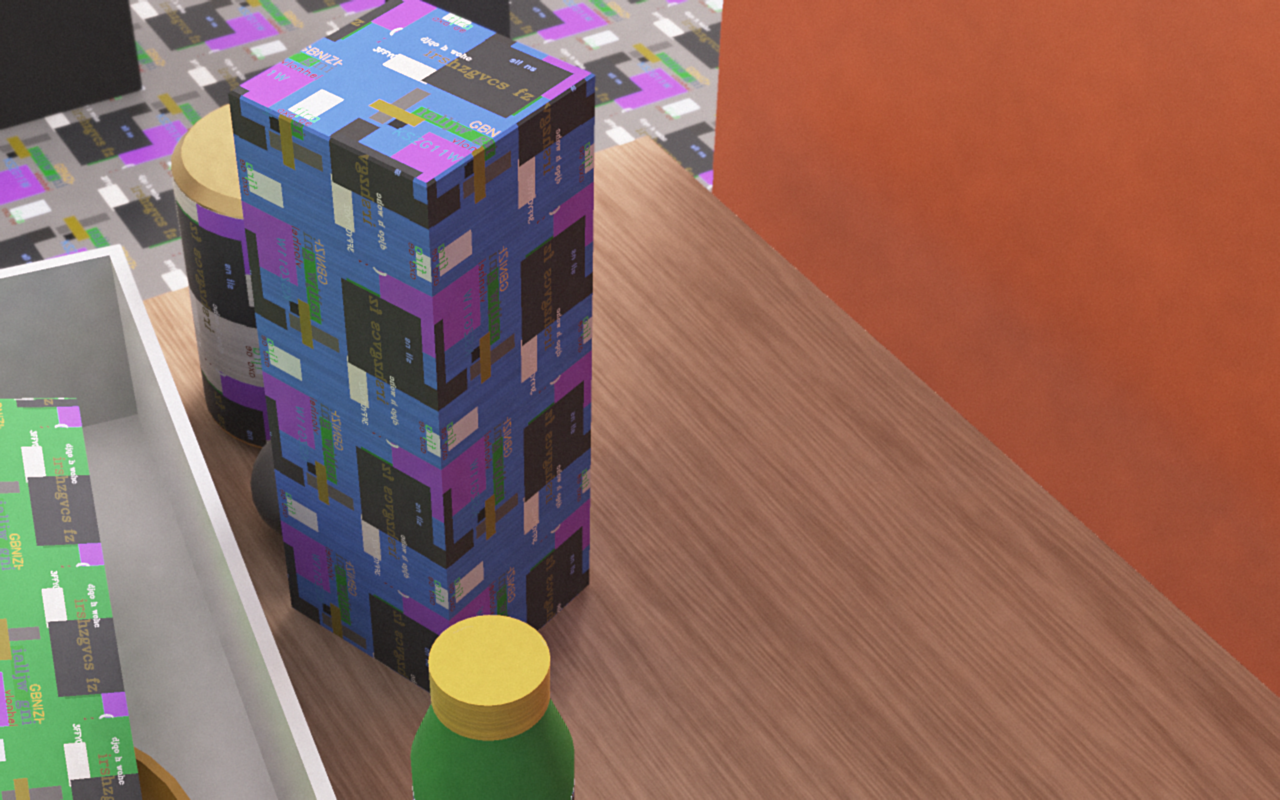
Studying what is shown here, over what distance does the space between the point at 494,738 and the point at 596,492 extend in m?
0.227

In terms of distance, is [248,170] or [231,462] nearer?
[248,170]

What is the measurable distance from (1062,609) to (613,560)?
152 mm

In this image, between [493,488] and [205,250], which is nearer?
[493,488]

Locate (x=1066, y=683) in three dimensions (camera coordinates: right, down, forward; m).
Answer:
(0.138, 0.092, 0.661)

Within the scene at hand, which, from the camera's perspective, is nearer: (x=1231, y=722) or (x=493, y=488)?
(x=493, y=488)

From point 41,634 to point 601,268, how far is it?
1.023 feet

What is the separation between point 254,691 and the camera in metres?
0.602

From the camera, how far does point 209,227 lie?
67.4 cm

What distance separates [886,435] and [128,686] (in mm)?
284

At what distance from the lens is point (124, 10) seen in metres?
2.511

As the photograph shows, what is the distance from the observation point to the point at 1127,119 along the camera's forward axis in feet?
2.284

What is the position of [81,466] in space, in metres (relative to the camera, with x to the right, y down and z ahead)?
(-0.169, 0.020, 0.621)

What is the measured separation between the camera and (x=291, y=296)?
0.581m

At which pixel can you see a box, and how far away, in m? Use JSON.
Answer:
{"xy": [423, 323], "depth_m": 0.548}

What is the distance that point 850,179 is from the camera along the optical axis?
0.855 m

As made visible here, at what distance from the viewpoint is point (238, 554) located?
591 mm

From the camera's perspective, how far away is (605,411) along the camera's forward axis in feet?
2.486
